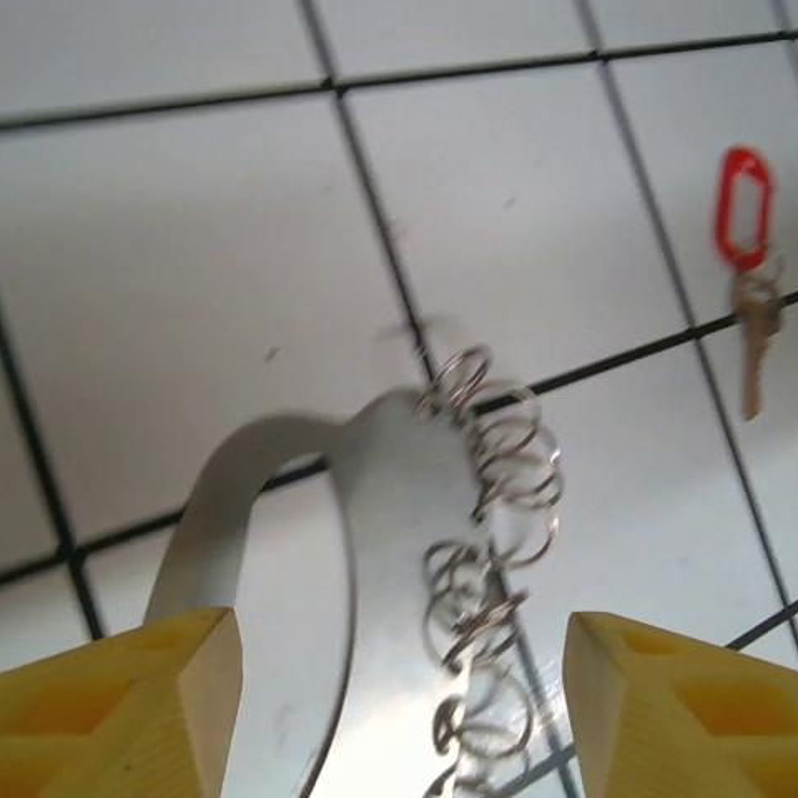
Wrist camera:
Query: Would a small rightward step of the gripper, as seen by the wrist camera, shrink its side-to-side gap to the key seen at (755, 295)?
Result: yes
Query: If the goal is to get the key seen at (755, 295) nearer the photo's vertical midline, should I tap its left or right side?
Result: right
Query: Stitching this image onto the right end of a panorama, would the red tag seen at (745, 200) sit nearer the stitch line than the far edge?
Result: no
